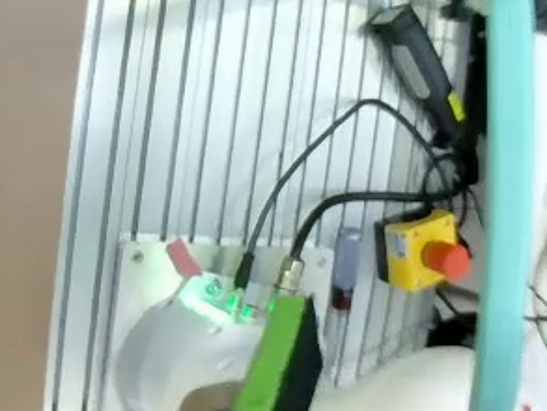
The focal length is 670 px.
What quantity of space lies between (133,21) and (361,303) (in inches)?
13.67

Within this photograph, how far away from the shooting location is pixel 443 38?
26.00 inches

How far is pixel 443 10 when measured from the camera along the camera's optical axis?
0.656 m

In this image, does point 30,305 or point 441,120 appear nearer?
point 30,305

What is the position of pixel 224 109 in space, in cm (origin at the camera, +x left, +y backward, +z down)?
(3.9, -54.6, -7.8)

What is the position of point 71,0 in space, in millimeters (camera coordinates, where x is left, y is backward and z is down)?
(126, -396, -128)

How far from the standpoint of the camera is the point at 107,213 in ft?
1.657

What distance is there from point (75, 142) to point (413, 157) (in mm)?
344

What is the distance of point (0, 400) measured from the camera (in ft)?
1.330

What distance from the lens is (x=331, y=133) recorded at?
583mm

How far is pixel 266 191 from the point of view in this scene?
57.6 cm

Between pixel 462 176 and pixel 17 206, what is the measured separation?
1.504ft

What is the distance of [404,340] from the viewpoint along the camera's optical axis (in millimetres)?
699

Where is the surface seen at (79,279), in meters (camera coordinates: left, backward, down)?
(0.147, -0.499, 0.058)

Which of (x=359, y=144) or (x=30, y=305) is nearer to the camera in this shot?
(x=30, y=305)

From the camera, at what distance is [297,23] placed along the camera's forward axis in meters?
0.575

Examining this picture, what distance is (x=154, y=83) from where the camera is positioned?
0.510 m

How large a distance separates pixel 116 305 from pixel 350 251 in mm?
231

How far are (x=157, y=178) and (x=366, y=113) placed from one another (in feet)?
0.717

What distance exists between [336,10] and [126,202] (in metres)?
0.260
